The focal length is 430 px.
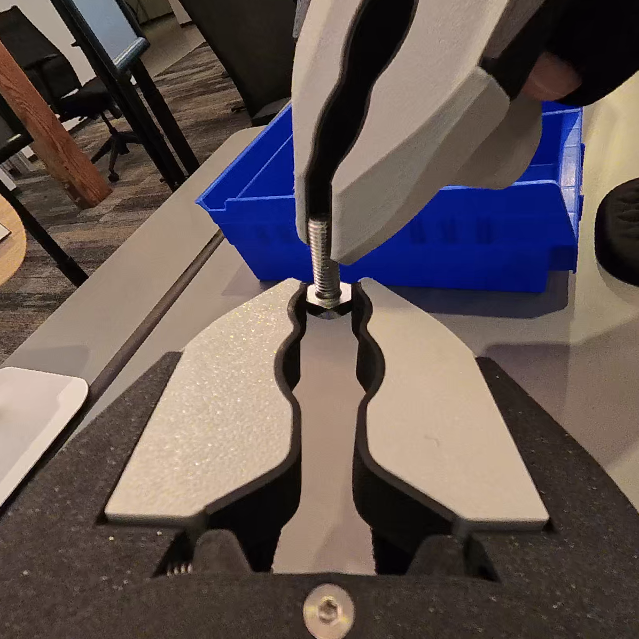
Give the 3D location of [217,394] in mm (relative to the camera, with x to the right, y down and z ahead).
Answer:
(-20, 15, 85)

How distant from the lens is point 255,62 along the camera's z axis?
126.3cm

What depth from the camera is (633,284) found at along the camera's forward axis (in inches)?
11.62

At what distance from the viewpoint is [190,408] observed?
0.082 meters

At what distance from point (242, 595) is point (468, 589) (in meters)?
0.027

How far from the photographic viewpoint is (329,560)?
0.778 feet

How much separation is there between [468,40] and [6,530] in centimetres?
11.3

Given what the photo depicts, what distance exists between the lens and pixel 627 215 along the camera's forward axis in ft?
1.040

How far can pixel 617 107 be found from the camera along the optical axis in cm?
46.1

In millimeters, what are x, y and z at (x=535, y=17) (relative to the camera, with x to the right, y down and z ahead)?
(39, -54, 75)

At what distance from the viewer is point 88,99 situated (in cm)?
291.0

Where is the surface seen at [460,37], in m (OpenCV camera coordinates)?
(0.028, -0.056, 0.083)

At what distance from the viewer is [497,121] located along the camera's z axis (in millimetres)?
92

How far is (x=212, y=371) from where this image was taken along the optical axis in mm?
91
